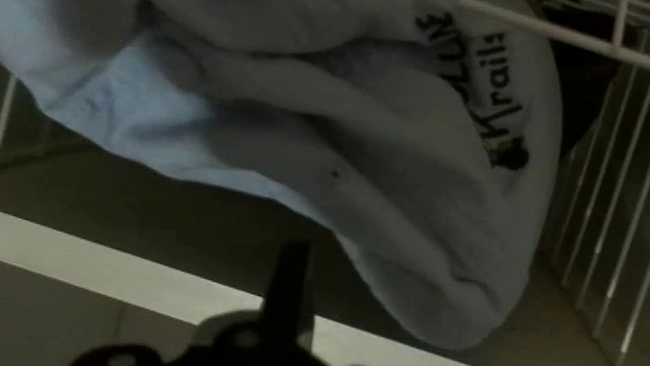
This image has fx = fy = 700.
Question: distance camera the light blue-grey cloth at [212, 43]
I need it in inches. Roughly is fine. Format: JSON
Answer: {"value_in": 8}

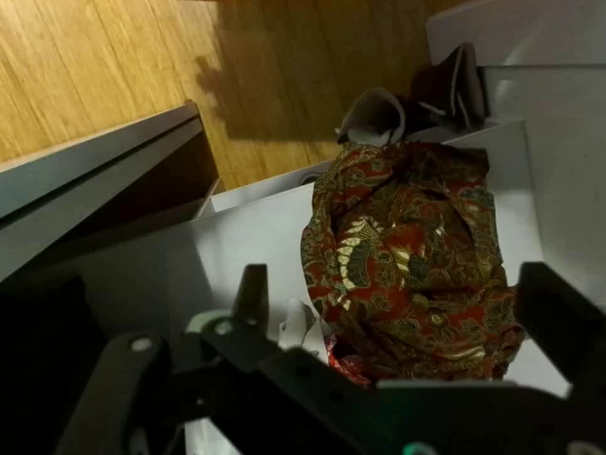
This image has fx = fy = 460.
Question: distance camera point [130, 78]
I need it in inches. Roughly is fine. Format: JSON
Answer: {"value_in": 43}

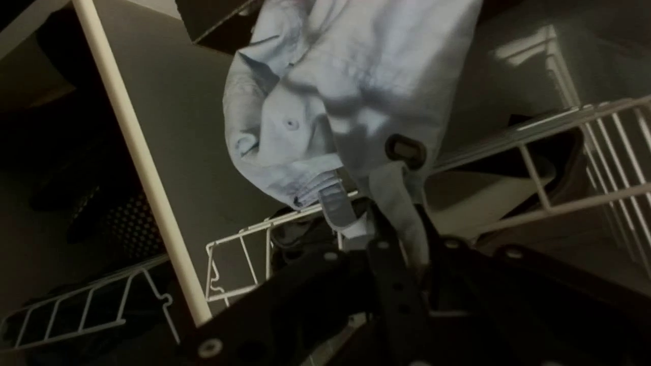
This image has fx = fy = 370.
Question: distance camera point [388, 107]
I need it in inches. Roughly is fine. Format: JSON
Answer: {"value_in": 7}

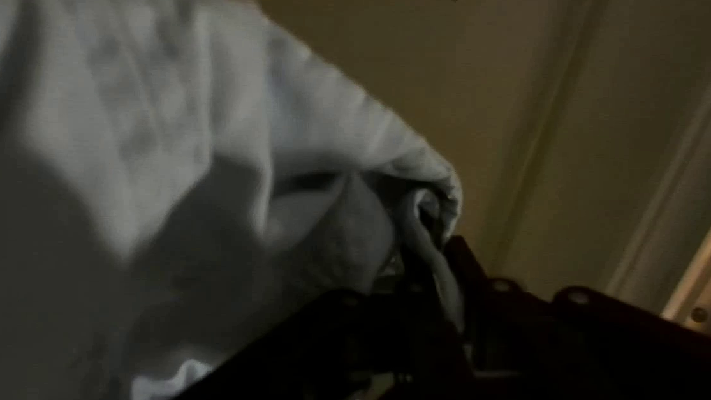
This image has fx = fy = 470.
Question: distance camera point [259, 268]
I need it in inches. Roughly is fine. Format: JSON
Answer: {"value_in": 6}

